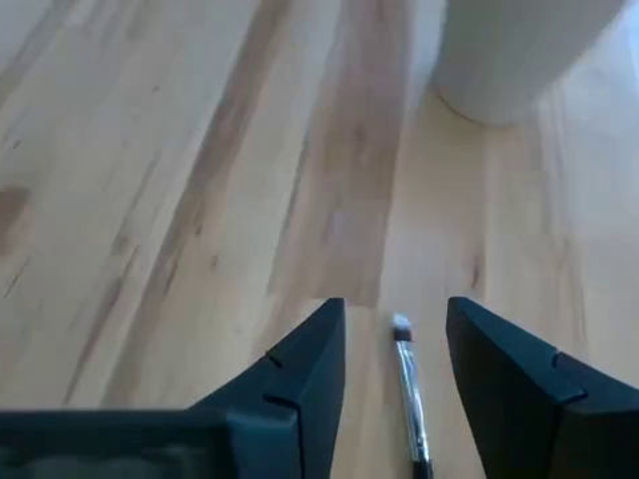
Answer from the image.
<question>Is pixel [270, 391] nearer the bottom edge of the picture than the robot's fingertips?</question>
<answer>Yes.</answer>
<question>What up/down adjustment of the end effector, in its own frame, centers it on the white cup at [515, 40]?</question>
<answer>7.0 cm up.</answer>
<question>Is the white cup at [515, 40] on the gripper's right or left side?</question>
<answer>Right.</answer>
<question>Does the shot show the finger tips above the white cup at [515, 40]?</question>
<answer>No.</answer>
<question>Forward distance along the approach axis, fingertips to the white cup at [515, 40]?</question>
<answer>Roughly 9.7 cm.</answer>
